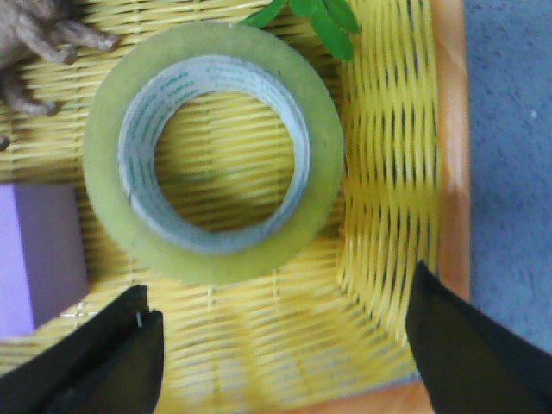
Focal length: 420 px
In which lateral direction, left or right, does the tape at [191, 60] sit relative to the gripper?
left
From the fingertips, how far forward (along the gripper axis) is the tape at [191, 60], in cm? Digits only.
9.4
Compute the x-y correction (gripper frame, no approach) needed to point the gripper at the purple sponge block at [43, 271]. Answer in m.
left 0.103, down 0.025
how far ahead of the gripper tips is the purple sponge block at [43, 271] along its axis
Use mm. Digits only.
65
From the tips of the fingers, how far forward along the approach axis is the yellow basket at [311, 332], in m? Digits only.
0.077
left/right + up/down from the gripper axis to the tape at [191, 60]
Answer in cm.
left 3.9, up 6.1
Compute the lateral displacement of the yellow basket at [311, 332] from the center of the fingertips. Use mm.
right 16
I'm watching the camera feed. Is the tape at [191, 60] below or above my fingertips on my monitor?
above
